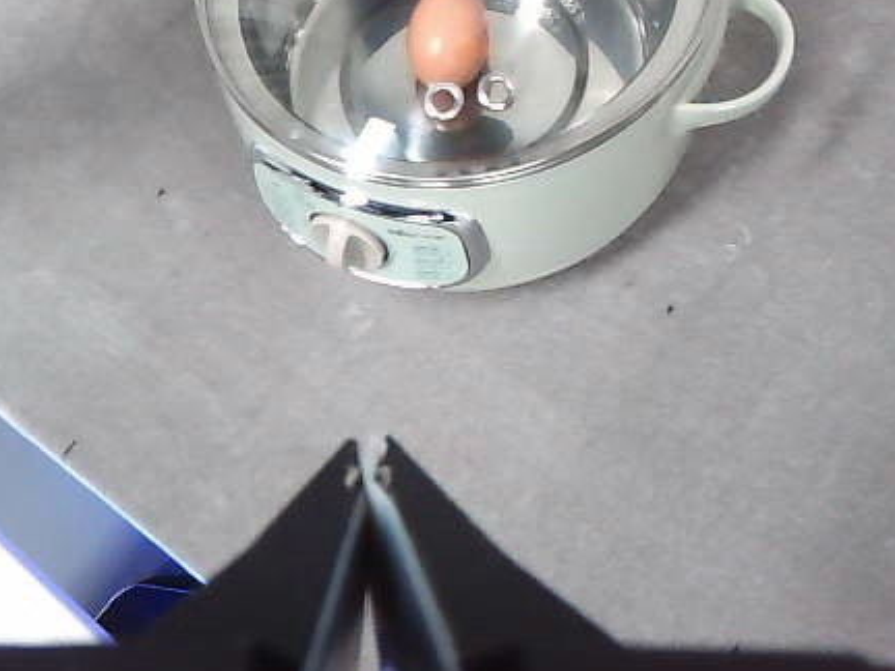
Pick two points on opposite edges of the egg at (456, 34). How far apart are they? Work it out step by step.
Real size ≈ 3.8 cm
Edge pixels: (407, 34), (487, 34)
Size in the image = 487 − 407 = 80 px
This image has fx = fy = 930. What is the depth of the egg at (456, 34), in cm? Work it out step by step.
Depth = focal length × real size ÷ size in the image = 930 × 3.8 ÷ 80 = 44.2 cm
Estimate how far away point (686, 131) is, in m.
0.412
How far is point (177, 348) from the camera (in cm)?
52.4
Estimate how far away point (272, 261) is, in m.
0.537
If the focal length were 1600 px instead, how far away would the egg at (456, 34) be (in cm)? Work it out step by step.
Depth = focal length × real size ÷ size in the image = 1600 × 3.8 ÷ 80 = 76.0 cm
